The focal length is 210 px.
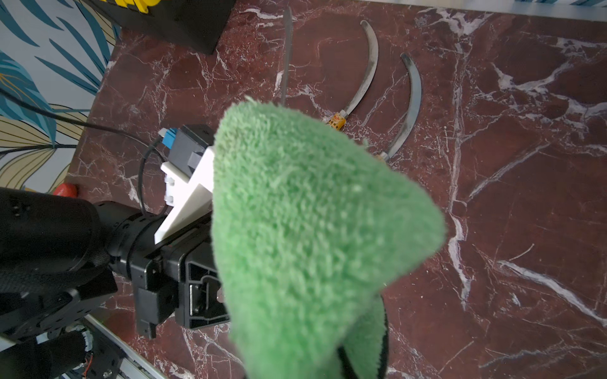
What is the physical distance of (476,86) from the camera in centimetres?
31.1

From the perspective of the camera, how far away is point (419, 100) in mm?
326

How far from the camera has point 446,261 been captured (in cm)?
29.5

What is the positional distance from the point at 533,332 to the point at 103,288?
1.602ft

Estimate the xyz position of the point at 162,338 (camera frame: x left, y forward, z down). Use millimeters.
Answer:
(254, 397, 264)

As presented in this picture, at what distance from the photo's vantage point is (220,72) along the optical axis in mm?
435

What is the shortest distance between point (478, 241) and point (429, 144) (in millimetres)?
140

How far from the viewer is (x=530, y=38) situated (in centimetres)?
30.0

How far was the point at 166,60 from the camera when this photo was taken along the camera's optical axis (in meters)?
0.479

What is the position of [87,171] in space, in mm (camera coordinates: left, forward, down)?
(501, 505, -33)

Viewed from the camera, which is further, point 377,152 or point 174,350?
point 174,350

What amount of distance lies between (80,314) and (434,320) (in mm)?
407

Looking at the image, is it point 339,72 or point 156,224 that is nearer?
point 156,224

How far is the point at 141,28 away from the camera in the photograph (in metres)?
0.474

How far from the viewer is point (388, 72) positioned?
346mm

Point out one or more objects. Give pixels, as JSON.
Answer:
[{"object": "green rag", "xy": [312, 213]}]

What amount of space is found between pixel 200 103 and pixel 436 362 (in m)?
0.562

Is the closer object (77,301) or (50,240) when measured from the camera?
(50,240)
